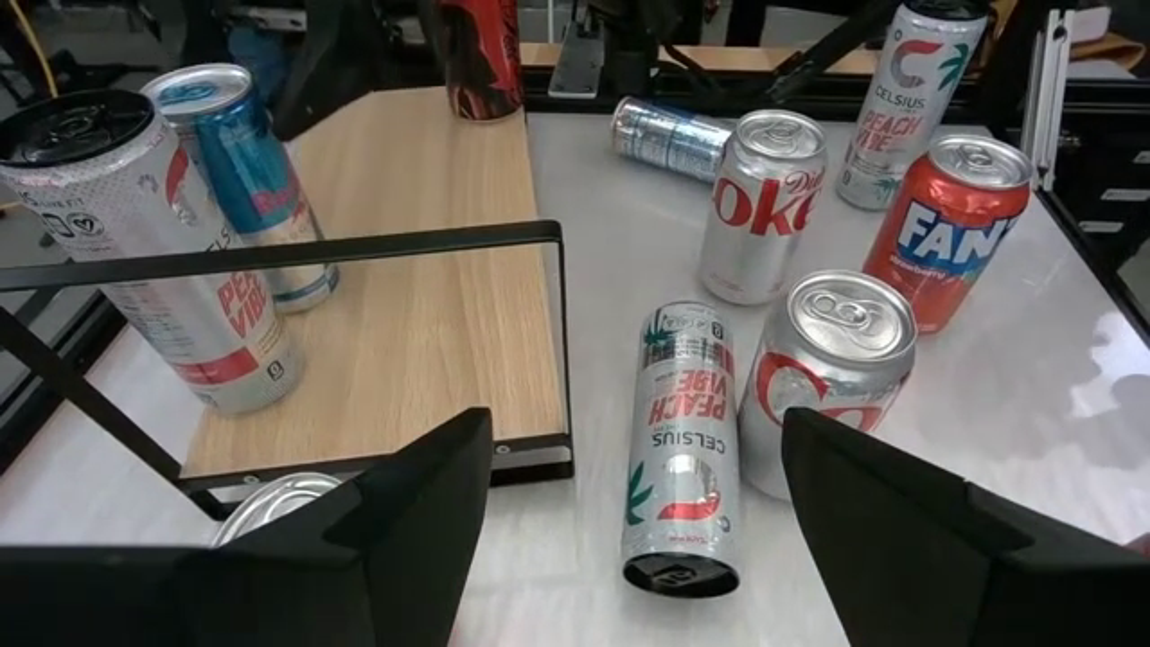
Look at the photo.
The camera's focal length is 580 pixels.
- Would you mind estimating how wide the Diet Coke is? (Unit: millimetres) Answer in a sentence.
- The estimated width of the Diet Coke is 60 millimetres.
- length the Diet Coke please
(Unit: millimetres) Answer in a sentence.
- Taking its longest dimension, the Diet Coke measures about 128 millimetres.
- Depth estimate for the Diet Coke, please. (Unit: millimetres) Answer in a sentence.
- Seen from the camera, the Diet Coke lies at a depth of 345 millimetres.
